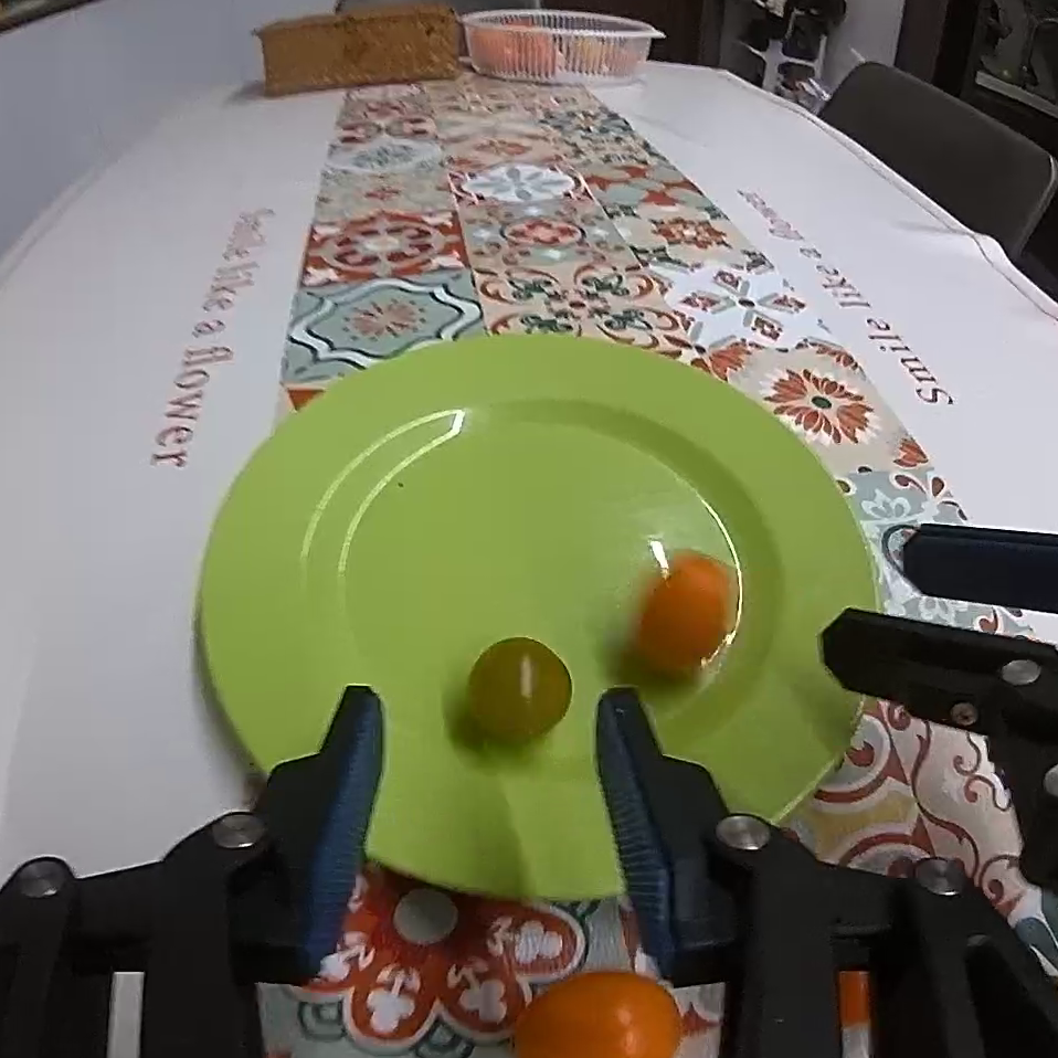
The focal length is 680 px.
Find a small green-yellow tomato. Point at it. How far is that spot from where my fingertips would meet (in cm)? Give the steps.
Where the fingertips would meet: pixel (488, 709), depth ≈ 13.1 cm
Small green-yellow tomato: pixel (520, 689), depth ≈ 17.2 cm
Forward = object depth − fingertip depth = 17.2 − 13.1 = 4.1 cm
Right of the fingertips ≈ 0.8 cm
Down from the fingertips ≈ 0.6 cm
Total distance = √(forward² + right² + down²) = √(4.1² + 0.8² + 0.6²) = 4.2 cm
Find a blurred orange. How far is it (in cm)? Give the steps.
Position in the image: (680, 617)
Opposite edges: (657, 676), (716, 559)
Apparent span = √((716 − 657)² + (676 − 559)²) = 131 px
True span ≈ 3.9 cm
Distance from the camera = focal length × true span / apparent span = 680 × 3.9 / 131 = 20.2 cm
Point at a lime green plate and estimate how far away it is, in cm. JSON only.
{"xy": [498, 490], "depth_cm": 24.5}
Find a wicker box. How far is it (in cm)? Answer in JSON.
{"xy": [357, 45], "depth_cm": 67.8}
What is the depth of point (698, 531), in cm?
23.2
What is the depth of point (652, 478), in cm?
24.9
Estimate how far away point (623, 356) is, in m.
0.275
